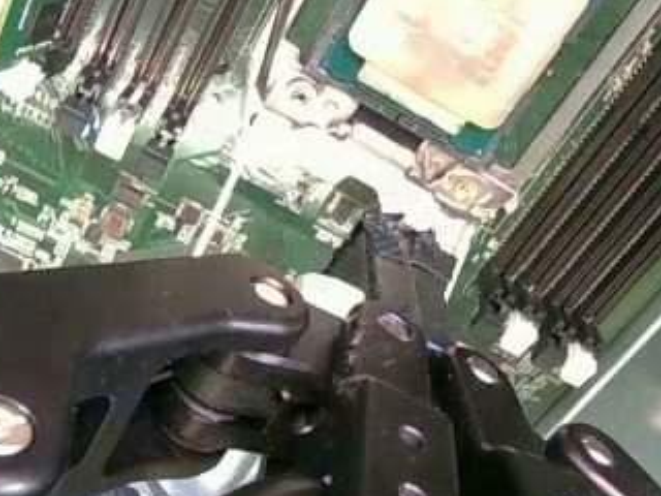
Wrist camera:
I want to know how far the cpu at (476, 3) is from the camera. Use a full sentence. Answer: Relative to the camera, the cpu at (476, 3) sits at a depth of 0.185 metres.
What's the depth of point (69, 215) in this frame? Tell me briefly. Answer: Point (69, 215) is at a depth of 0.221 metres.
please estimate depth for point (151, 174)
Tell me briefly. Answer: The camera depth at point (151, 174) is 0.195 metres.
